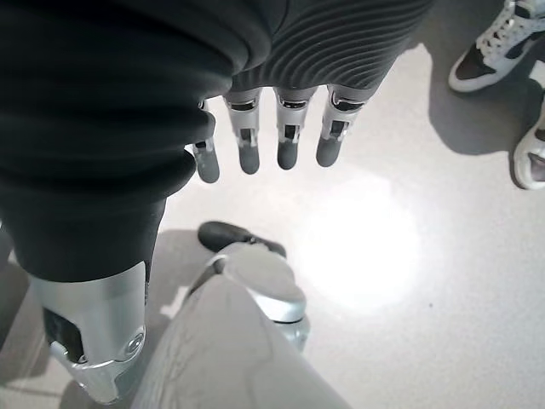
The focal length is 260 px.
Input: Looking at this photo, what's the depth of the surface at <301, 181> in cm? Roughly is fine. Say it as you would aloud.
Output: fifty-five centimetres
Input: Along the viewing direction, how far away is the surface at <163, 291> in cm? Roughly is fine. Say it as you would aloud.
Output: fifty-four centimetres
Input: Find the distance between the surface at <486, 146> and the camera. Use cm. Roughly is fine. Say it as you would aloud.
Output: fifty-five centimetres
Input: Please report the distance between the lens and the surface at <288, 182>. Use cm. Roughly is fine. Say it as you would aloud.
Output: fifty-five centimetres
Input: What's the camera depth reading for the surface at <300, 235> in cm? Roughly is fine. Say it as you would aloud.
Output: fifty-five centimetres
